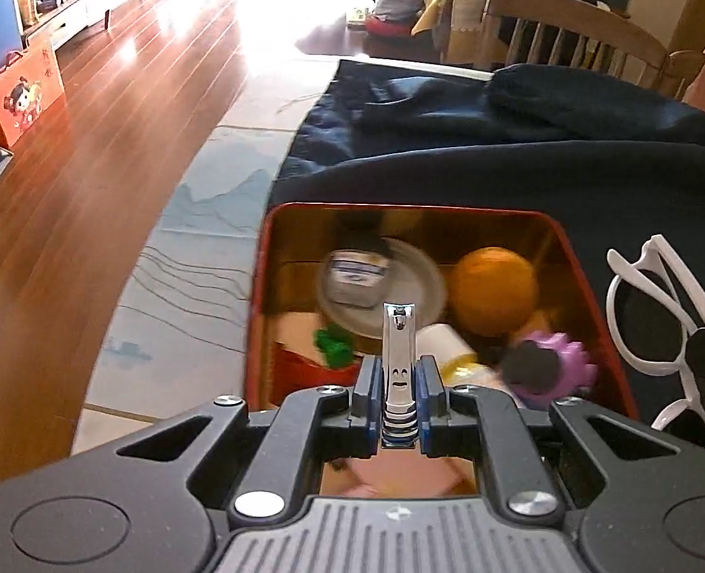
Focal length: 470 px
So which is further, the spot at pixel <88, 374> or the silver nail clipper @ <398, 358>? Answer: the spot at pixel <88, 374>
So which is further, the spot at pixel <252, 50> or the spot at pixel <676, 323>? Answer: the spot at pixel <252, 50>
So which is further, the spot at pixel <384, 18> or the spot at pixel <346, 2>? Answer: the spot at pixel <346, 2>
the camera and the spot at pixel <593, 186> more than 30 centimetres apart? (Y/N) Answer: Y
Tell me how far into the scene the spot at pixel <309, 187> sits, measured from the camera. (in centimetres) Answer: 35.1 centimetres
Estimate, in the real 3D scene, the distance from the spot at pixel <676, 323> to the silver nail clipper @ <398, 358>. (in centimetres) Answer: 10.7 centimetres
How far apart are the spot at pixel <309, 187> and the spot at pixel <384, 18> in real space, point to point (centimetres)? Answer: 226.2 centimetres
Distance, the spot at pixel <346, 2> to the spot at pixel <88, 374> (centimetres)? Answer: 264.2 centimetres
